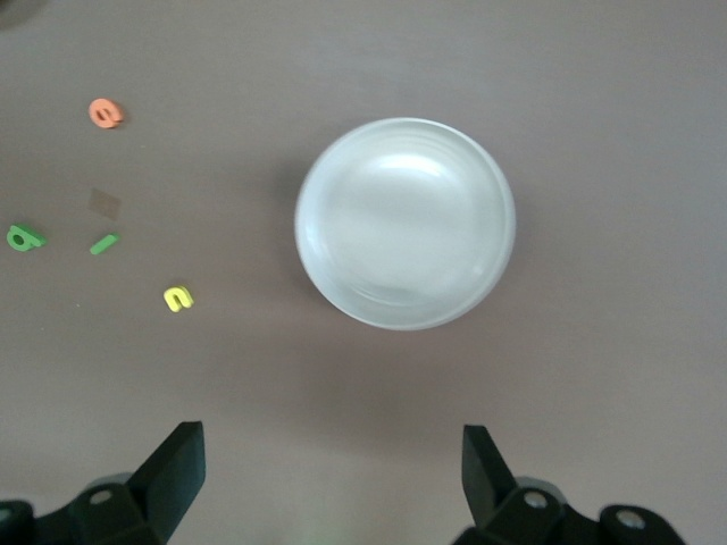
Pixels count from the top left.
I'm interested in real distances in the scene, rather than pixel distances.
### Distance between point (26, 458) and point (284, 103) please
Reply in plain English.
~543 millimeters

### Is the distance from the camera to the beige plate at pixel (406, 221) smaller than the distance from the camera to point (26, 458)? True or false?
true

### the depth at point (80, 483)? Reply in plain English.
556 millimeters, roughly.

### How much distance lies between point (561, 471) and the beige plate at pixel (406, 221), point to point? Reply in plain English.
That's roughly 348 millimeters.

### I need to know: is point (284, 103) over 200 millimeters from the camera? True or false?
true

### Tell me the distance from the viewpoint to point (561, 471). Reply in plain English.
The depth is 507 millimeters.

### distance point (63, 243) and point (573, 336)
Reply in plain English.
Roughly 538 millimeters in a straight line.

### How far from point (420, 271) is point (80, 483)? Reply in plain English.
About 512 millimeters apart.

